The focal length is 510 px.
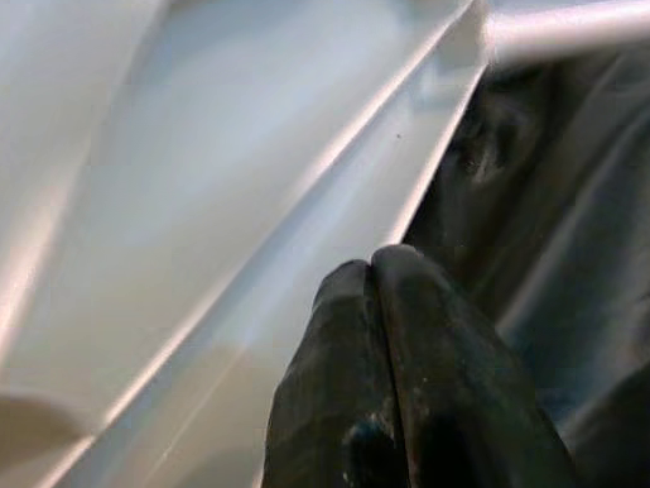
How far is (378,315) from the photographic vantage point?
74 millimetres

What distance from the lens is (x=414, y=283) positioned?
0.074 metres

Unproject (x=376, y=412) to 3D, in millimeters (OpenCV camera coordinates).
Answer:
(6, 20, 62)

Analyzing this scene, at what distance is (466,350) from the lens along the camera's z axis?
63 millimetres

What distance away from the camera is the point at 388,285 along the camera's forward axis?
77 millimetres

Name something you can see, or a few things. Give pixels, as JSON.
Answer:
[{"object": "white table leg", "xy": [220, 176]}]

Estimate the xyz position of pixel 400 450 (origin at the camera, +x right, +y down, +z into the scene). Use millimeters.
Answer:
(9, 24, 61)

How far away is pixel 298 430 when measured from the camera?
0.196 feet

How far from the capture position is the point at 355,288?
0.077 m

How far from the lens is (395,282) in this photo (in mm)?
76

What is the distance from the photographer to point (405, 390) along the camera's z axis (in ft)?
0.205
